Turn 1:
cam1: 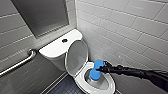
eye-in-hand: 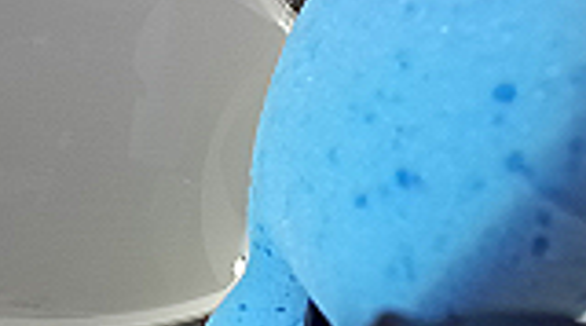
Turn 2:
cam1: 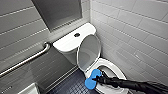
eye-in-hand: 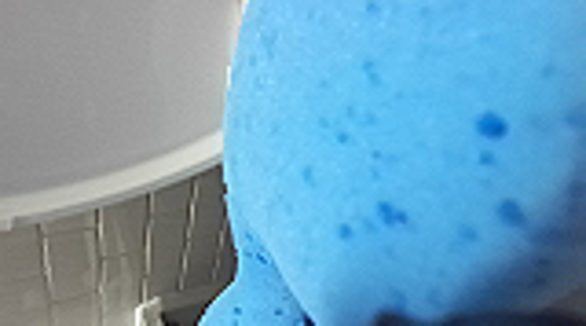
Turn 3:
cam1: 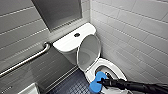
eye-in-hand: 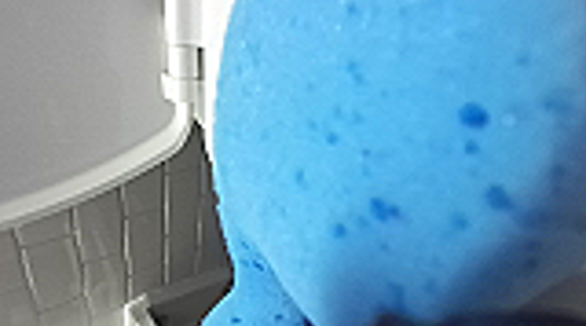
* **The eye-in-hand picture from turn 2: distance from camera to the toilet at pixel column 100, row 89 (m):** 0.201
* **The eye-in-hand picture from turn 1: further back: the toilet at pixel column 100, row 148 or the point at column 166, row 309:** point at column 166, row 309
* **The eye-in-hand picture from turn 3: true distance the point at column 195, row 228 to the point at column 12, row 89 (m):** 0.588
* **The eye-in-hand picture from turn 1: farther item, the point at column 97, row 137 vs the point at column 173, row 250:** point at column 173, row 250
